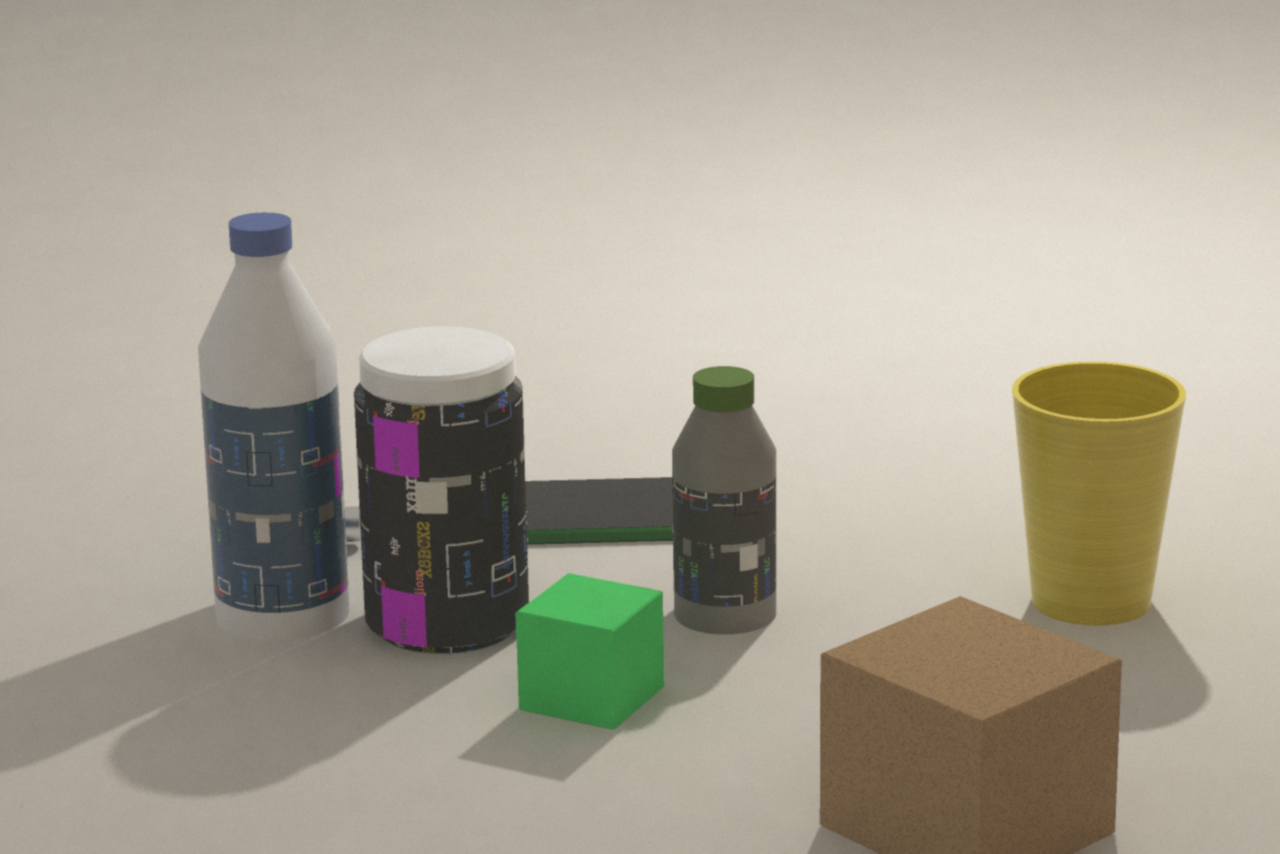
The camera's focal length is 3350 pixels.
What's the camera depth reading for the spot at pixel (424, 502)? about 5.2 feet
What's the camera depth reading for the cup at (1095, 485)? about 5.3 feet
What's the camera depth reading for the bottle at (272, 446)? about 5.3 feet
